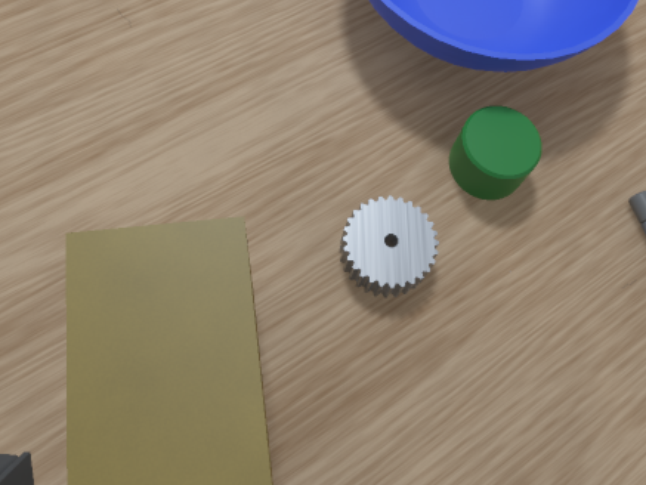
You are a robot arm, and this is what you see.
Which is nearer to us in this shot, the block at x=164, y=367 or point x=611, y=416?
The block at x=164, y=367
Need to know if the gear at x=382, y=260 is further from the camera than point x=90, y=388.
Yes
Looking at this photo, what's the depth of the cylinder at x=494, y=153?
26.6 cm
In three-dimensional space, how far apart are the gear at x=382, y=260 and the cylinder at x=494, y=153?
6.9 cm
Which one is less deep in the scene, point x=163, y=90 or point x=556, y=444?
Point x=556, y=444
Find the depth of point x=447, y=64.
31.1 cm
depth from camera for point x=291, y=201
28.0 cm
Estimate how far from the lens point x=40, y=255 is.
26.4 cm
